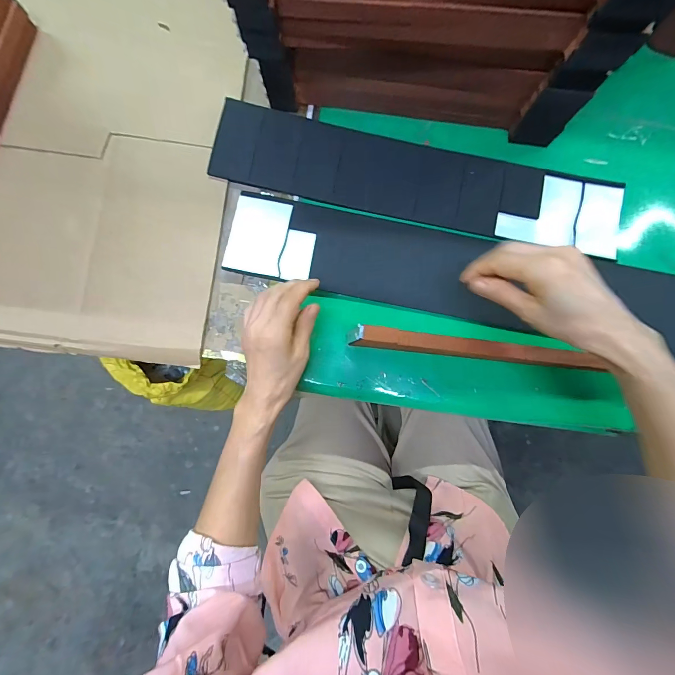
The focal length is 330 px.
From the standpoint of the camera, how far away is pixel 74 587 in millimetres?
963

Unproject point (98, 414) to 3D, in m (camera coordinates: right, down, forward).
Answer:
(-0.732, 0.235, 1.015)

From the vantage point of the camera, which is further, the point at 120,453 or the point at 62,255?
the point at 120,453

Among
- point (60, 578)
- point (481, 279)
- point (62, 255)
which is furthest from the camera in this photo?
point (60, 578)

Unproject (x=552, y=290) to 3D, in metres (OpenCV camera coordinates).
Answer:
(0.157, -0.034, 0.242)

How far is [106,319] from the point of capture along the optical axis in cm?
36.6

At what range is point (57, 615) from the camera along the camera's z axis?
3.143 ft

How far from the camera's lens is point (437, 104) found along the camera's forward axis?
1.318 feet

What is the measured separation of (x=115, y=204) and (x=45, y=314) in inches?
5.74

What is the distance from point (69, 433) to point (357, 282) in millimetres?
1106

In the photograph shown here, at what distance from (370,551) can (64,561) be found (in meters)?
1.118

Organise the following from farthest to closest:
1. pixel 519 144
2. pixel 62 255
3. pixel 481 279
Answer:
pixel 519 144
pixel 62 255
pixel 481 279

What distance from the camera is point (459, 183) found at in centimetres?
39.2

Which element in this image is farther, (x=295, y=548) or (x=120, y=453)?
(x=120, y=453)

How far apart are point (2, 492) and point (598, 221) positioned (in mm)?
1580

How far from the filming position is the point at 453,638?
0.194m

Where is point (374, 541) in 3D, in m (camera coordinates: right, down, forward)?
(0.044, 0.240, 0.389)

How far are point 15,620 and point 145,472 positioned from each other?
51.4 cm

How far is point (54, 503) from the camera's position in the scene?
1.004 metres

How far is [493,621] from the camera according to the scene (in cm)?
19.8

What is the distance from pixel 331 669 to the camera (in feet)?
0.607

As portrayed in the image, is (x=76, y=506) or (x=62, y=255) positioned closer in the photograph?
(x=62, y=255)

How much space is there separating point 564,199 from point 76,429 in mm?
1314
